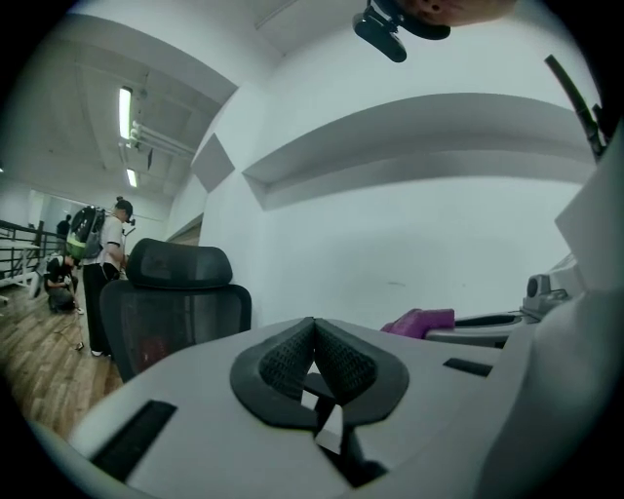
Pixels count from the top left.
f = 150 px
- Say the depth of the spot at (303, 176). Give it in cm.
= 65.1
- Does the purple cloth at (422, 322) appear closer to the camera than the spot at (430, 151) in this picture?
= yes
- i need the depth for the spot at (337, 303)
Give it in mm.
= 491
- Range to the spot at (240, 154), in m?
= 0.657
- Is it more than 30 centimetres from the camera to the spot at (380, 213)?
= yes
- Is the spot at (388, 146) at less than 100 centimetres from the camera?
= yes
